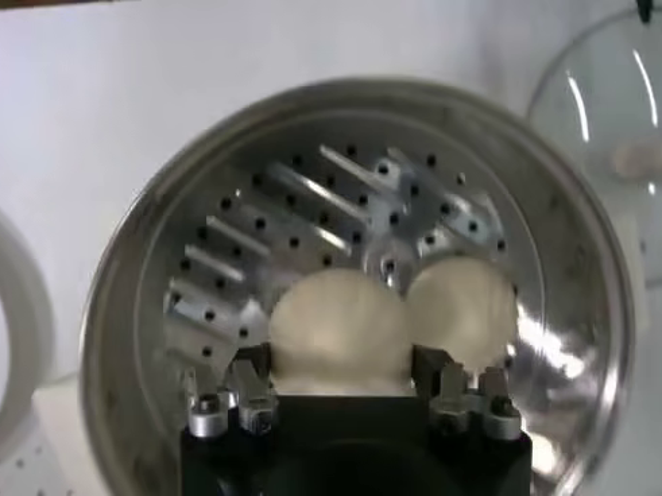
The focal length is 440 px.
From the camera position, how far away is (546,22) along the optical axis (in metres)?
0.440

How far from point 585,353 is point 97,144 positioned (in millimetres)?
410

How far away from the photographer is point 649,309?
1.658ft

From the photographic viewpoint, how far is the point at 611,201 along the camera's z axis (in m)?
0.478

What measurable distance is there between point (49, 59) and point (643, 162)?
583mm

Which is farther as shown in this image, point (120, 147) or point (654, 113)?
point (654, 113)

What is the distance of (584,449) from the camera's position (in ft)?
0.843

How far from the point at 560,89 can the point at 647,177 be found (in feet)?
0.461

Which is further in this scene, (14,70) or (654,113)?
(654,113)

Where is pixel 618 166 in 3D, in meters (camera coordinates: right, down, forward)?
(0.303, -0.086, 0.472)

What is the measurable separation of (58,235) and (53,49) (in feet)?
0.528

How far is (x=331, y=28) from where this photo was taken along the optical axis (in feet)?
1.329

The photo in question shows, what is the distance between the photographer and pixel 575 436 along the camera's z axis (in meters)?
0.264

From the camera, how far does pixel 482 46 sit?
43.2 centimetres

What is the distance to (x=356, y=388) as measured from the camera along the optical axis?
208 mm

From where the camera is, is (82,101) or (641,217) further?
(641,217)

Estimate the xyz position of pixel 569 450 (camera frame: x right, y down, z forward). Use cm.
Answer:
(14.0, 11.9, 26.1)
